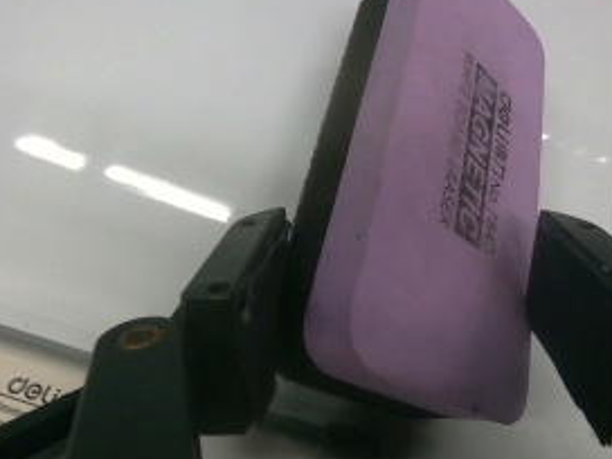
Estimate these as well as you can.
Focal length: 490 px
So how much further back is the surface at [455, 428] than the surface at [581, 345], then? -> Roughly 1.7 in
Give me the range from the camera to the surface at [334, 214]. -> Roughly 3.3 in
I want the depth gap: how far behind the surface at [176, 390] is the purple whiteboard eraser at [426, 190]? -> Roughly 1.1 in
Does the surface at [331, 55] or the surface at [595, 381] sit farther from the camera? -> The surface at [331, 55]
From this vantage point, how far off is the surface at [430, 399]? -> Roughly 3.1 in
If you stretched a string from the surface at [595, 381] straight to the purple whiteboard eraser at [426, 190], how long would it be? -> Roughly 1.6 in
